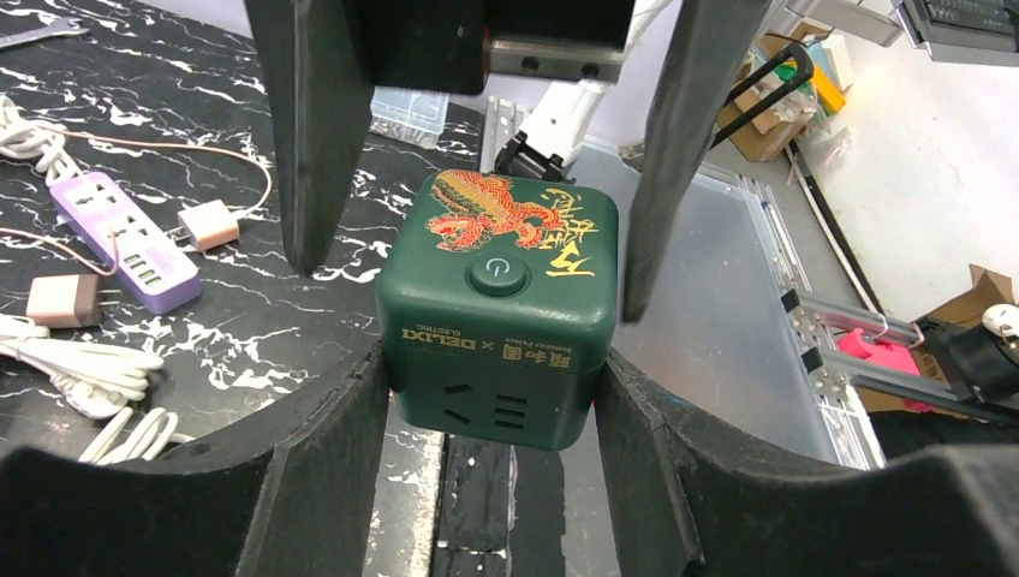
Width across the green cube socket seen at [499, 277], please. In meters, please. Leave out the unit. 0.054
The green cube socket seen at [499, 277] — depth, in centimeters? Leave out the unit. 11.6
